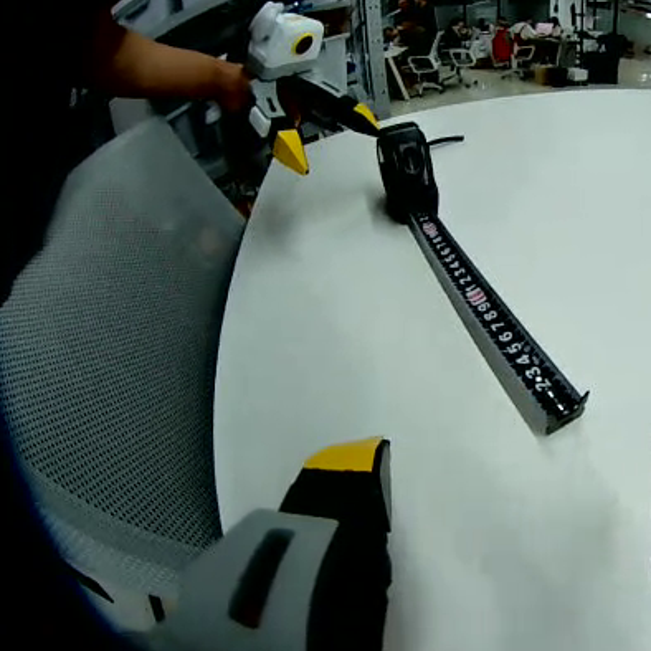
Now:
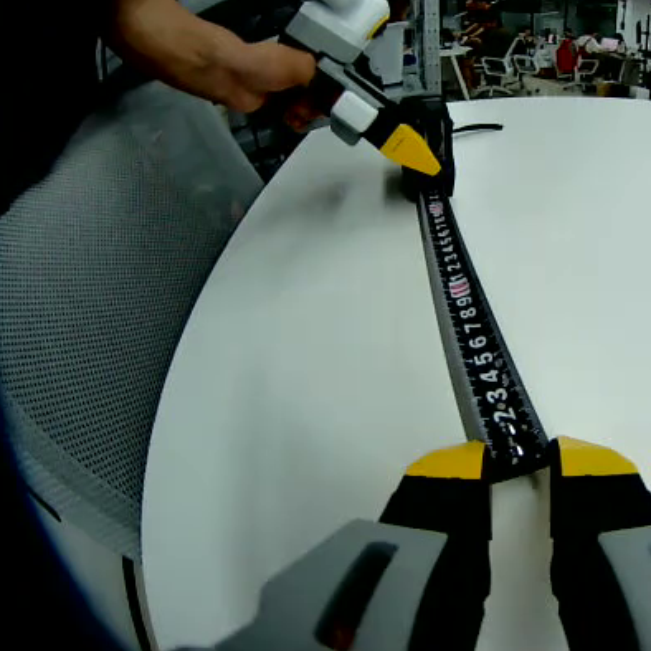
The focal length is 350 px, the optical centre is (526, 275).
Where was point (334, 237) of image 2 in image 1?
[337, 262]
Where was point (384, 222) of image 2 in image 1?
[379, 241]
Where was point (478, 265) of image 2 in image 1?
[476, 272]
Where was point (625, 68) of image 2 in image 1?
[561, 51]
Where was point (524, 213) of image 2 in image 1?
[503, 221]
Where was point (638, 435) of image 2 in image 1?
[631, 388]
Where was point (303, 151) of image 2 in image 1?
[274, 178]
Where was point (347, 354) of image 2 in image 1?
[387, 364]
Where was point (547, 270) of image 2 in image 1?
[534, 269]
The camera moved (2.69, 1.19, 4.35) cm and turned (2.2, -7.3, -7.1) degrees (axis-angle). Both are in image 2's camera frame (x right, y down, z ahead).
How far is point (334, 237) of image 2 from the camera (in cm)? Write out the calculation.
Same point in image 1: (337, 262)
Lens distortion: too large to triangulate
Depth by eye ≈ 24.7 cm
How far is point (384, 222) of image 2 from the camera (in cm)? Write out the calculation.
Same point in image 1: (379, 241)
Lens distortion: too large to triangulate
Depth by eye ≈ 26.3 cm
